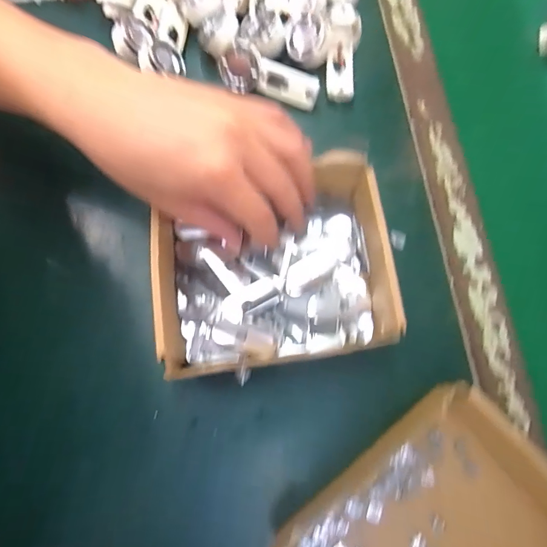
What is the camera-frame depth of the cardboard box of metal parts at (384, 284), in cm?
29.5
